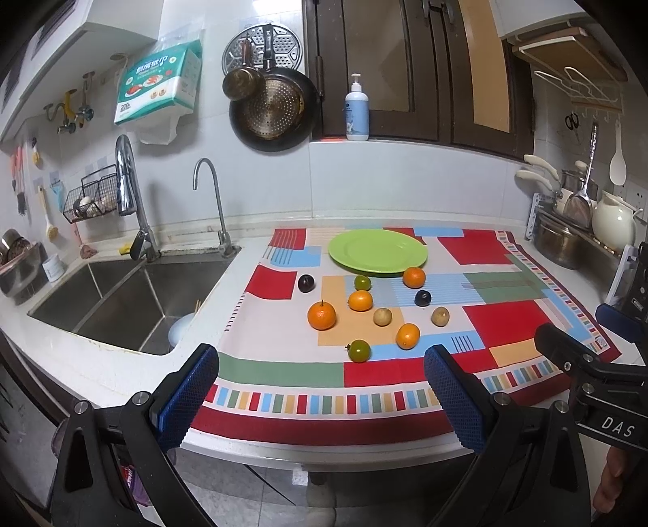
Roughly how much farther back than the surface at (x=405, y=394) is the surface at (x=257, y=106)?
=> 225 mm
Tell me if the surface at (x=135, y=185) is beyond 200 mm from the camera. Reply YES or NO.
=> YES
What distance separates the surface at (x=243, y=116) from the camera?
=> 484 mm
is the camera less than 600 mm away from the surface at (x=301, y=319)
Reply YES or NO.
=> YES
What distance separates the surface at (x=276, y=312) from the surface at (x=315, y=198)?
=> 364 mm
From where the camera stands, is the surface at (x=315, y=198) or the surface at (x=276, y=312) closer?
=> the surface at (x=276, y=312)
